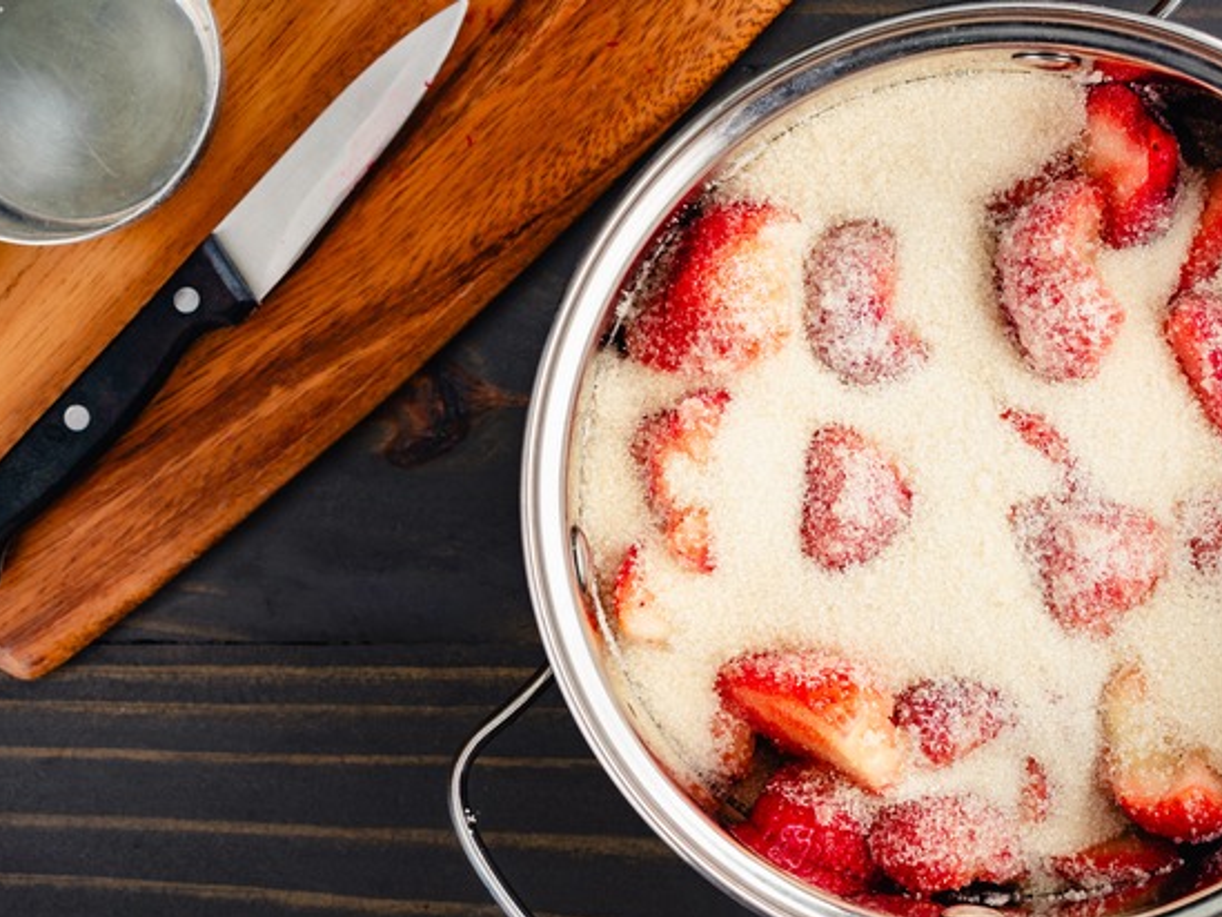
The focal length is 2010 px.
Before I do anything, I need to know how wide the sliced strawberry at (x=1058, y=283) is. Tell me briefly. Answer: About 2.4cm, judging by the image.
Guess the length of the sliced strawberry at (x=1058, y=283). Tell me briefly. Answer: Roughly 4.4cm.
